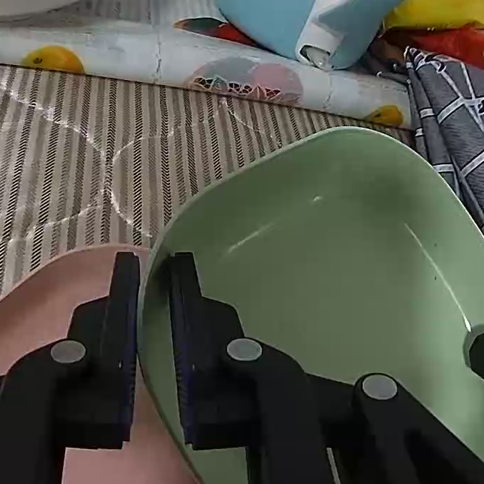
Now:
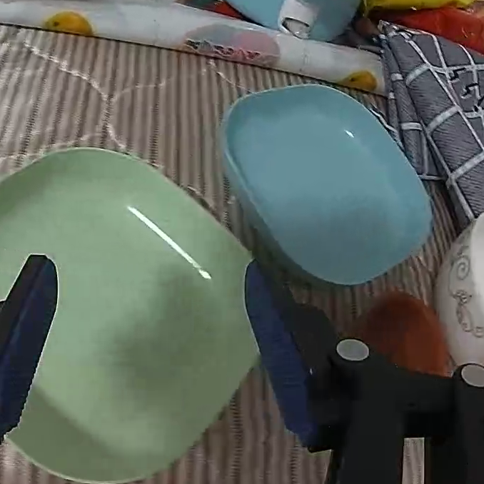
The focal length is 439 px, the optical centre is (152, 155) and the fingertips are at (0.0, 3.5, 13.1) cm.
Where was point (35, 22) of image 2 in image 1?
[12, 58]
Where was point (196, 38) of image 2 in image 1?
[208, 76]
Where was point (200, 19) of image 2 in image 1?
[209, 50]
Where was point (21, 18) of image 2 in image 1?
out of view
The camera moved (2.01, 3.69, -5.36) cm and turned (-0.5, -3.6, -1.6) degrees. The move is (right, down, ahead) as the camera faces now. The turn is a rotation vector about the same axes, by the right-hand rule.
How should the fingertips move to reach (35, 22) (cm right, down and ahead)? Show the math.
Match in image 1: (12, 58)
Lens distortion: too large to triangulate
Estimated depth ≈ 31.0 cm
Right of the camera ≈ -8.7 cm
Down from the camera ≈ -9.9 cm
Offset = (right, down, depth) - fingertips = (-8.7, -9.9, 31.0) - (0.0, 3.5, 13.1) = (-8.7, -13.4, 17.9) cm
If I closed now, would that point be between the fingertips? no
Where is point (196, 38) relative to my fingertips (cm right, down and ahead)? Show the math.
Match in image 1: (208, 76)
Lens distortion: small
With the camera's turn undone = (208, 76) rotated by (0.5, 3.6, 1.6) degrees = (239, 73)
Disparity in x = 239 - 196 = 43 px
Pixels from centre = 239 - 152 = 87 px
Depth = (focal length × move right - pixels from centre × move ahead) / disparity = (439 × 2.01 - 87 × (-5.36)) / 43 = (882.39 - (-466.32)) / 43 = 1348.71 / 43 = 31.4 cm
Right of the camera ≈ 3.3 cm
Down from the camera ≈ -8.6 cm
Offset = (right, down, depth) - fingertips = (3.3, -8.6, 31.4) - (0.0, 3.5, 13.1) = (3.3, -12.1, 18.3) cm
If I closed now, would that point be between the fingertips? no
